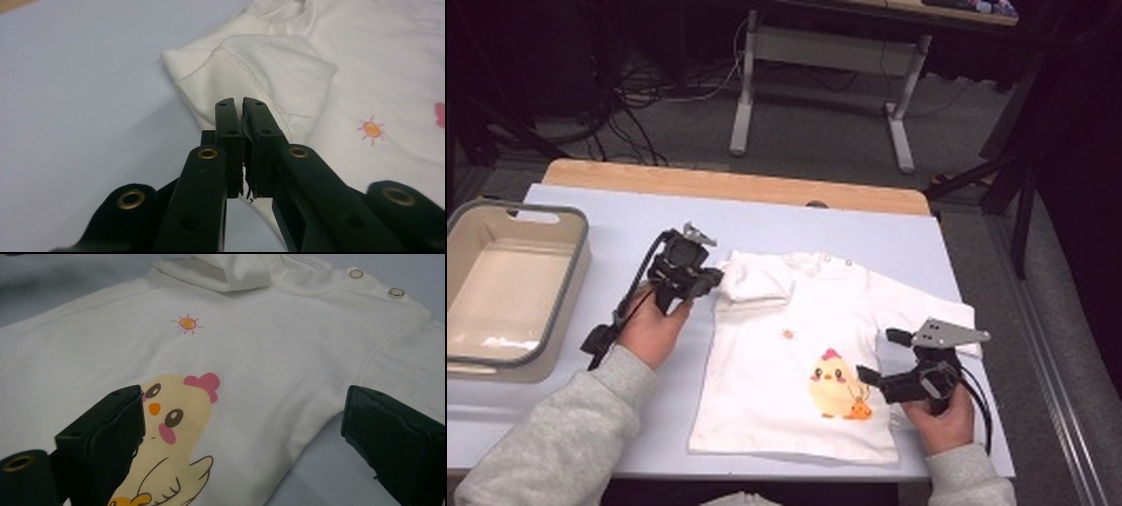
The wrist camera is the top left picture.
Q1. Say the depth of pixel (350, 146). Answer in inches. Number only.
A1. 7.1

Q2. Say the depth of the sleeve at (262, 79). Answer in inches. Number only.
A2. 6.0

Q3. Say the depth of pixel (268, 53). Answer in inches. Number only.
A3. 6.6

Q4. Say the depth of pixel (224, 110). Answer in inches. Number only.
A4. 4.3

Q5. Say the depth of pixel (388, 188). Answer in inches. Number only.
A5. 2.5

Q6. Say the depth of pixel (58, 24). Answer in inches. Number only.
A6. 8.2

